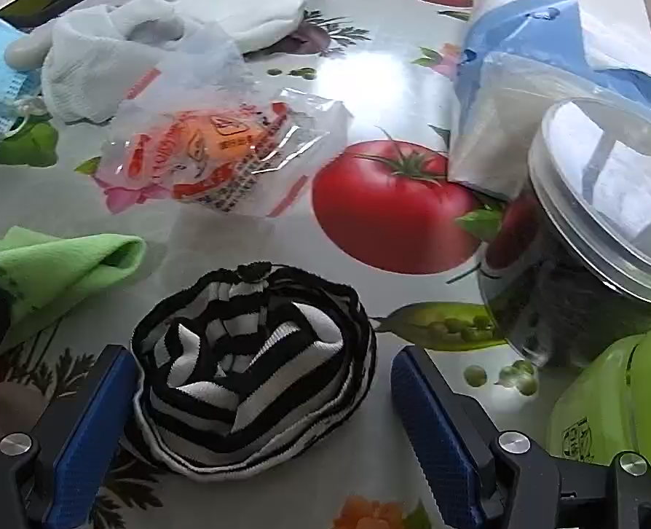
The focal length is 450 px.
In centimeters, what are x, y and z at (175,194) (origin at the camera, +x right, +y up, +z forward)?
(-5.1, 2.4, 14.7)

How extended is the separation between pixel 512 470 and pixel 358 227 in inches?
4.03

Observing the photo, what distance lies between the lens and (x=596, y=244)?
0.091 metres

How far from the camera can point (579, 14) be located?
122 millimetres

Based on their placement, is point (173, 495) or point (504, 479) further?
point (173, 495)

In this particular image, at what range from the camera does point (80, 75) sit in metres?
0.156

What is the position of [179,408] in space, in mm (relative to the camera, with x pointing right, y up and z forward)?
(-34, -35, 99)

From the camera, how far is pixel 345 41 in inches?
9.33

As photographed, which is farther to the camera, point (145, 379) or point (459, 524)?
point (145, 379)

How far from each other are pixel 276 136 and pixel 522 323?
3.90 inches

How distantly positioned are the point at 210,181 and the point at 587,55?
5.25 inches

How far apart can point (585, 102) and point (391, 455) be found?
0.117m

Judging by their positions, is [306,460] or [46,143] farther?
[46,143]

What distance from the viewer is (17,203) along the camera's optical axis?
155mm

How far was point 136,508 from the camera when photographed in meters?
0.098

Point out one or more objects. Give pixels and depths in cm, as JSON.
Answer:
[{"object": "snack bag", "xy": [218, 157], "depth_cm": 13.9}, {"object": "green cloth", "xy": [44, 267], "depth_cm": 10.7}, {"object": "black-and-white striped sock roll", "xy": [255, 369], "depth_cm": 10.2}, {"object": "lidded jar", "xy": [604, 246], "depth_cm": 8.9}, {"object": "tissue pack", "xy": [554, 55], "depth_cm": 12.0}]

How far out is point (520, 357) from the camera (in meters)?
0.133

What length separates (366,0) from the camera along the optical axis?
28.1 centimetres
